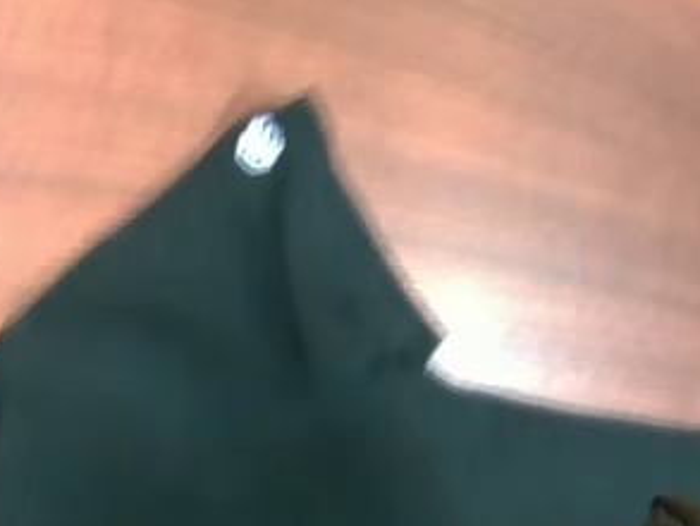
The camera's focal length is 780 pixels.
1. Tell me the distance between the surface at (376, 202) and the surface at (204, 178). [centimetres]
around 9.3 cm
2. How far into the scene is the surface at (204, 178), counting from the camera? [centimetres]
around 33.9 cm
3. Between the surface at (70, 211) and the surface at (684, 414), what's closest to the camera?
the surface at (70, 211)
